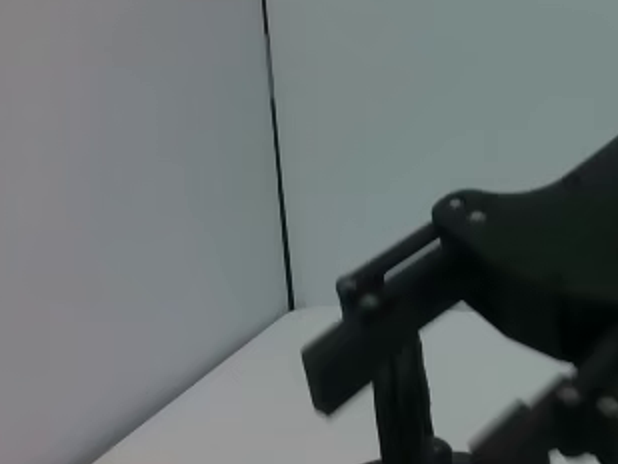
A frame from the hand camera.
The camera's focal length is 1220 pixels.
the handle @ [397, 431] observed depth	357 mm
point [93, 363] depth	702 mm
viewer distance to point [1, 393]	635 mm
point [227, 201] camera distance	828 mm
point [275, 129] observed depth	884 mm
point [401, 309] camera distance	325 mm
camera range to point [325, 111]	867 mm
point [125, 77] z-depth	715 mm
